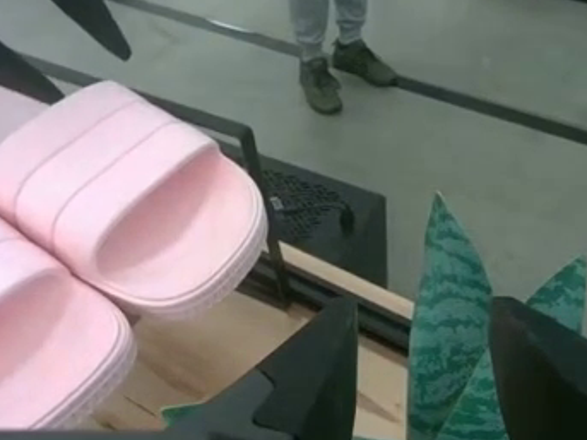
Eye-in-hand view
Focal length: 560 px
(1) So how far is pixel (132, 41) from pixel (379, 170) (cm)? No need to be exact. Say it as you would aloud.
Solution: One hundred thirty-two centimetres
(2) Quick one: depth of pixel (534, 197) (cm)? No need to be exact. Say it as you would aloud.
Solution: One hundred fifty-five centimetres
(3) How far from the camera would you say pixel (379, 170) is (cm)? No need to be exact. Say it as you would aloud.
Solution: One hundred seventy-three centimetres
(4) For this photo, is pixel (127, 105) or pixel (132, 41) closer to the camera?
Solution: Pixel (127, 105)
